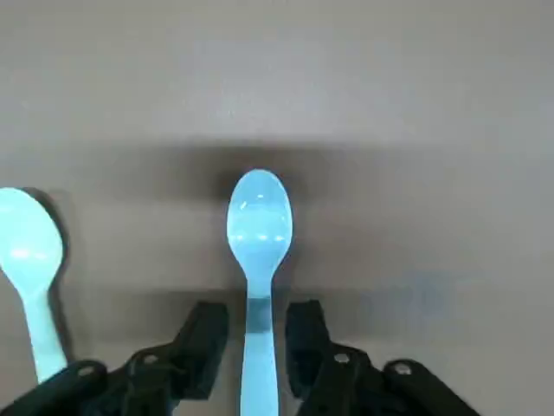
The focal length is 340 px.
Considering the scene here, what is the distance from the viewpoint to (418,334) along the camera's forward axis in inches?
7.41

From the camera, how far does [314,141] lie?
0.168 m

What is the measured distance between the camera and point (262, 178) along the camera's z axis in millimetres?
163

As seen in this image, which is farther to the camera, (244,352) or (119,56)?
(244,352)

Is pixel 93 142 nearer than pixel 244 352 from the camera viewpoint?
Yes

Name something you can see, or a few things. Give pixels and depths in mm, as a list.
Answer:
- blue spoon (258, 229): 165 mm
- green spoon (30, 260): 172 mm

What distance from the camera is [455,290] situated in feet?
0.603

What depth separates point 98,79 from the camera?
161 millimetres

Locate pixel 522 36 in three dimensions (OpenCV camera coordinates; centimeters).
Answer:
(11.7, -8.4, 16.1)

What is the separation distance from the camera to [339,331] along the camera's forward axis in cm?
18.7

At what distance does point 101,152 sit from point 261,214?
0.087 metres

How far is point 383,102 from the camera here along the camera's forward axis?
165mm

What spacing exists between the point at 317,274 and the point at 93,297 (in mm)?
123

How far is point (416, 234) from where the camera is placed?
0.583ft

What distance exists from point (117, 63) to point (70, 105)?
31 millimetres

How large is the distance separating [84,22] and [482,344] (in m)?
0.268

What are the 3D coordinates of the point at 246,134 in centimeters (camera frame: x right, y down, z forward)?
(-1.7, -3.8, 16.7)
